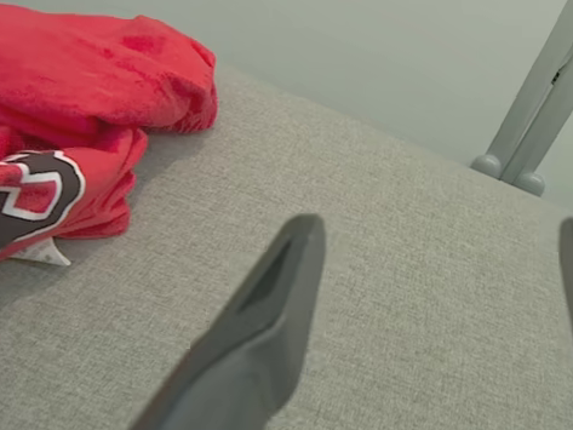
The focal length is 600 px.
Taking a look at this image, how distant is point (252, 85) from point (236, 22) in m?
0.317

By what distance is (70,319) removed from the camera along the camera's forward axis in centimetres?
24.7

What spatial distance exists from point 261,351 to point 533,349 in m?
0.248

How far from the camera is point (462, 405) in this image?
0.824ft

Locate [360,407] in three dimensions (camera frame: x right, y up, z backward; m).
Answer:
(0.030, -0.078, -0.241)

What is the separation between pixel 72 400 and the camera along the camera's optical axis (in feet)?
0.731

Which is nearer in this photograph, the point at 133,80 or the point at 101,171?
the point at 101,171

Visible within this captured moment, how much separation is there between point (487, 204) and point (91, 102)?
0.842 ft

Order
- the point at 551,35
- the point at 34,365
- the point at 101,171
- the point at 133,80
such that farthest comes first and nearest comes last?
the point at 551,35
the point at 133,80
the point at 101,171
the point at 34,365

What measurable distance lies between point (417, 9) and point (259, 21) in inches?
7.53

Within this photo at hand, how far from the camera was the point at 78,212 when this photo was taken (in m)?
0.253

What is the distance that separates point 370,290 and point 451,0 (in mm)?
484

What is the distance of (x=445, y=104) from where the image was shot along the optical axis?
2.382ft

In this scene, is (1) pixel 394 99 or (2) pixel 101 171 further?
(1) pixel 394 99

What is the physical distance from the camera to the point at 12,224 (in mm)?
229

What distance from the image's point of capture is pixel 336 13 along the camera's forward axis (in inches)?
27.61

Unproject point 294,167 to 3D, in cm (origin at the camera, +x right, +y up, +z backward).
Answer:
(0.6, 2.9, -36.4)

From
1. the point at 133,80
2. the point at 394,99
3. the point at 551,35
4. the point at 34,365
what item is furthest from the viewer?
the point at 394,99

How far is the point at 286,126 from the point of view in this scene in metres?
0.406

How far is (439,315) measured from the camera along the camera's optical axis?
0.952ft

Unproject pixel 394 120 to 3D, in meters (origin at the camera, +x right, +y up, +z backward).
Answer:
(0.139, 0.123, -0.756)

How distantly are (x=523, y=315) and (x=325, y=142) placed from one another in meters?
0.176

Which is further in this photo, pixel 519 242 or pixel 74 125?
pixel 519 242
